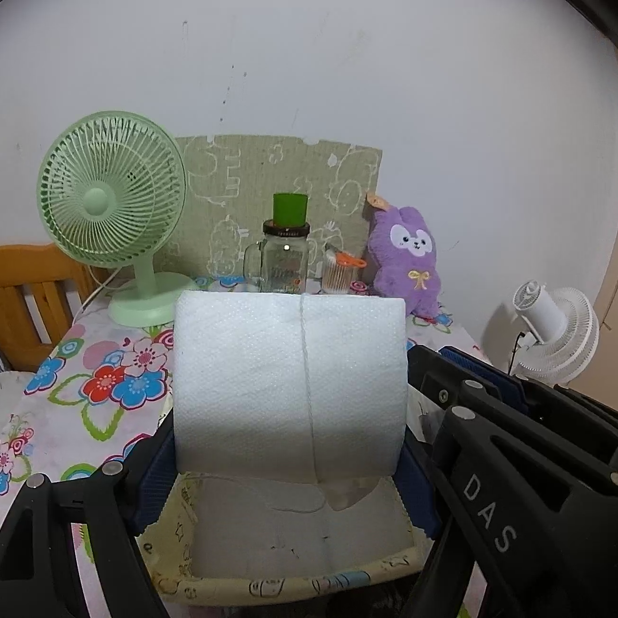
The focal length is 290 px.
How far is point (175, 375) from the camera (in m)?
0.095
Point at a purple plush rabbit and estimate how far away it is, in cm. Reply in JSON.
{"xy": [400, 243], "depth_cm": 47.3}
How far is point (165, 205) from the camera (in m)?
0.315
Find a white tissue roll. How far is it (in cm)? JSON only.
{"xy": [245, 406], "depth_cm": 8.9}
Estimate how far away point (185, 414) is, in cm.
9.1
